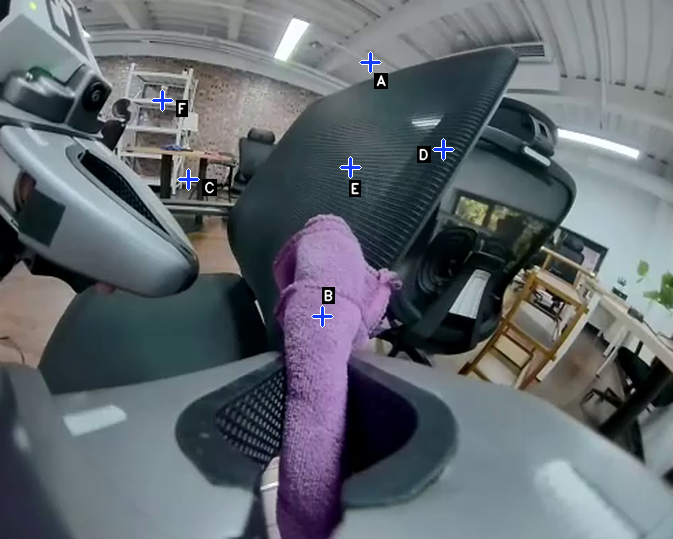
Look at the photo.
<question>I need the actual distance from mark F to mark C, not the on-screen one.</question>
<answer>around 141cm</answer>
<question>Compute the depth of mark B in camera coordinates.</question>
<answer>around 9cm</answer>
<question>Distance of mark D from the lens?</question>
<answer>around 13cm</answer>
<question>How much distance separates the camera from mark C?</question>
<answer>around 272cm</answer>
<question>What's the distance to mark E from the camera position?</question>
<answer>around 21cm</answer>
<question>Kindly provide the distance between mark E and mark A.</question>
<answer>around 394cm</answer>
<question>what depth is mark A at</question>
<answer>around 241cm</answer>
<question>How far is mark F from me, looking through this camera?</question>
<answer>around 194cm</answer>
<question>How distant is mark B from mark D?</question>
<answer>around 14cm</answer>
